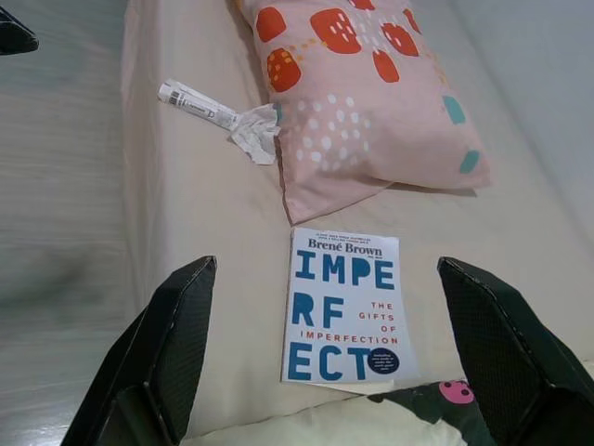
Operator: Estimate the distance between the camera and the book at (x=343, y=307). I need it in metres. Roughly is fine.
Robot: 0.48
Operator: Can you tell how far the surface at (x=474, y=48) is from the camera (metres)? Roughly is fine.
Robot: 1.06
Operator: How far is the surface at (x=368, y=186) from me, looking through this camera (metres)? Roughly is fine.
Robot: 0.63
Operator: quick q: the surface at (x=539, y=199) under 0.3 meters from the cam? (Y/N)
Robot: N
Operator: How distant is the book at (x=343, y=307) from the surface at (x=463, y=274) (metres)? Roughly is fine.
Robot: 0.39
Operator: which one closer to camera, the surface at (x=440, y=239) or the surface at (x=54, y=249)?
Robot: surface at (x=440, y=239)
